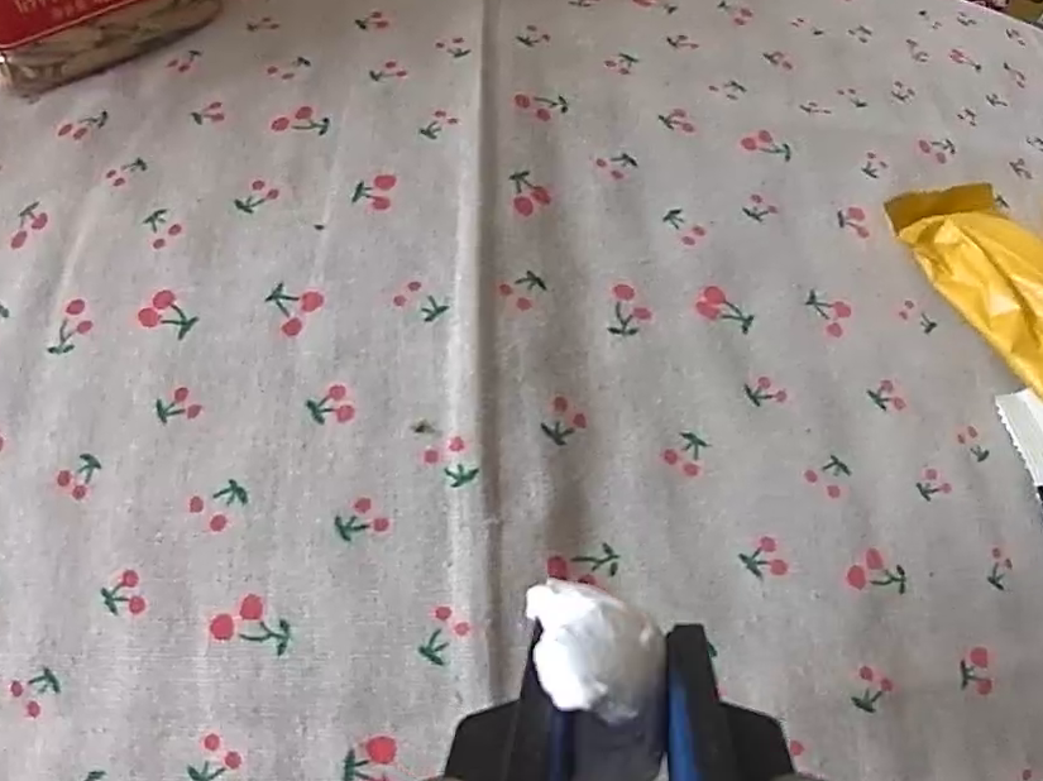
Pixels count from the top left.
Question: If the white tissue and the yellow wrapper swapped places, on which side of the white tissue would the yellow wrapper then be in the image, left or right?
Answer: left

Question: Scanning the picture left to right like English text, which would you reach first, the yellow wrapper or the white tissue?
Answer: the white tissue

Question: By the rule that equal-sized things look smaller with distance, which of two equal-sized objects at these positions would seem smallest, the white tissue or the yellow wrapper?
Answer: the yellow wrapper

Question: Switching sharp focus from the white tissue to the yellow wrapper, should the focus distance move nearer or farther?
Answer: farther

